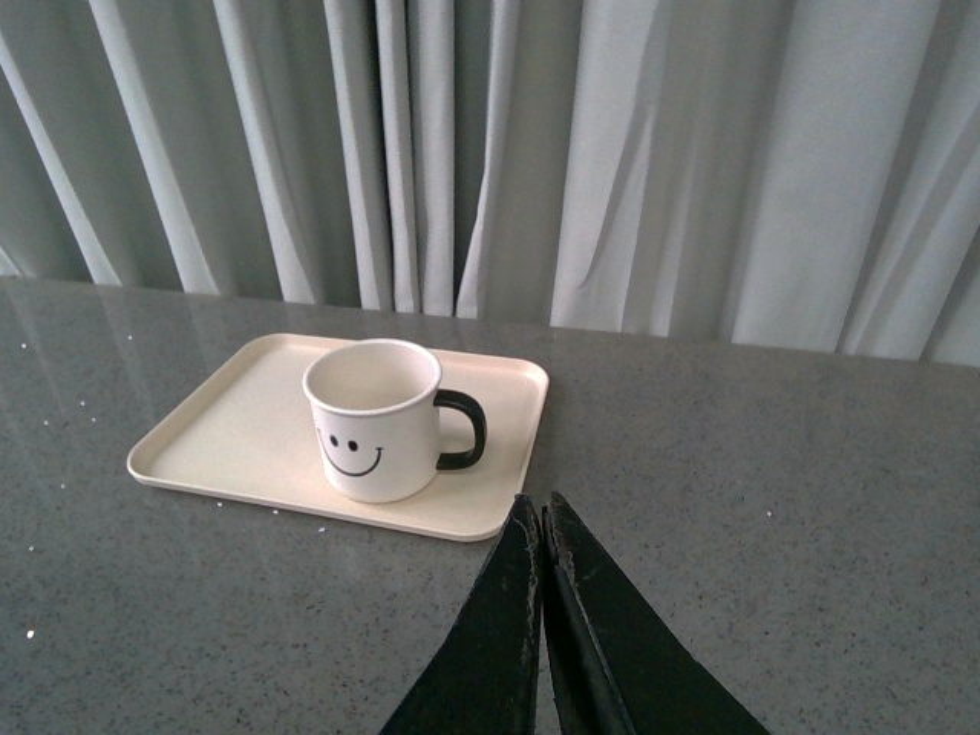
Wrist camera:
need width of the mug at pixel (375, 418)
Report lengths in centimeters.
roughly 10.5 centimeters
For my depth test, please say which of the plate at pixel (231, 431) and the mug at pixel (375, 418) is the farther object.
Farther: the plate
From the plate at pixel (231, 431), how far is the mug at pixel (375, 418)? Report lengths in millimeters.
About 195 millimeters.
